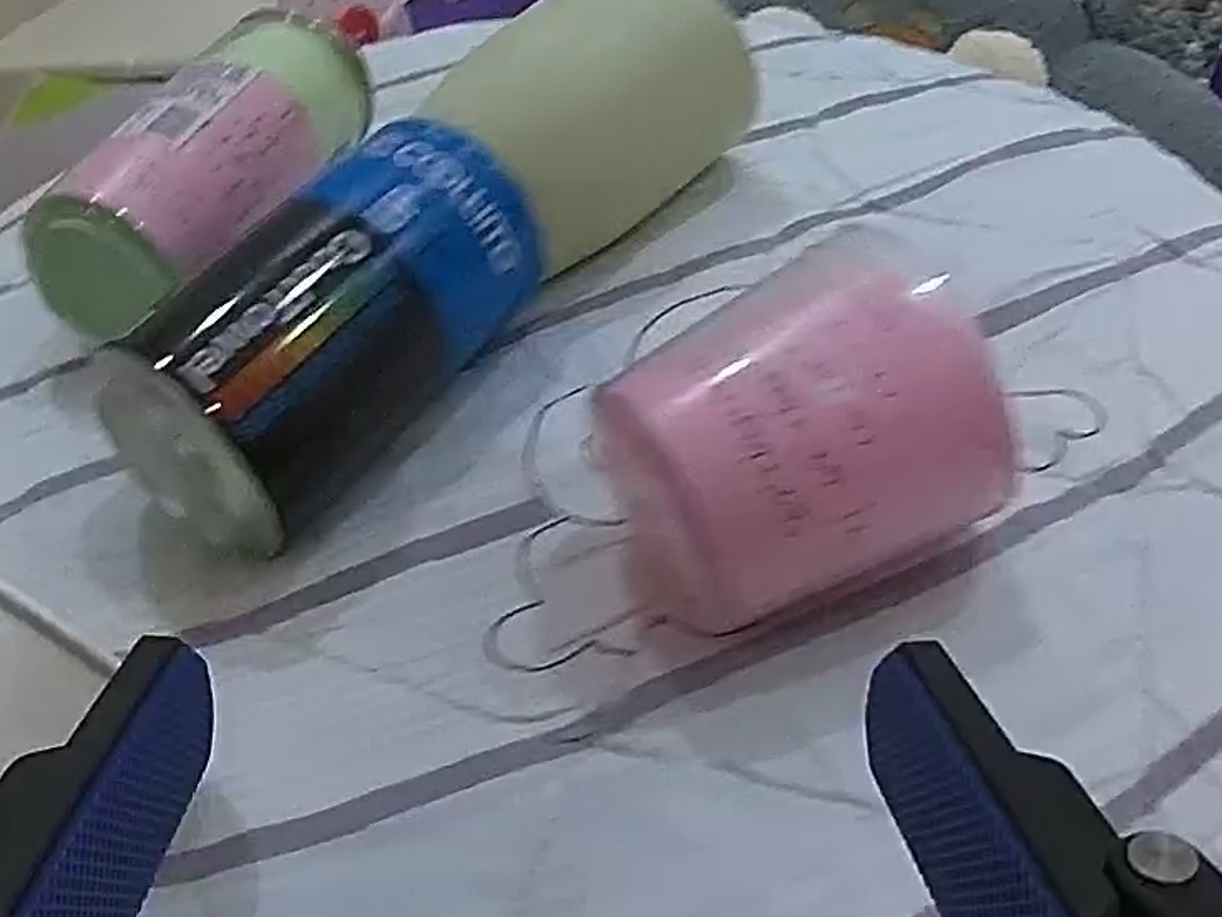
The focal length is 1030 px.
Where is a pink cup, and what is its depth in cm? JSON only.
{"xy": [816, 431], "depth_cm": 17.8}
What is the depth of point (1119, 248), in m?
0.28
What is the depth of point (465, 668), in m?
0.21
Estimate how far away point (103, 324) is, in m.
0.30
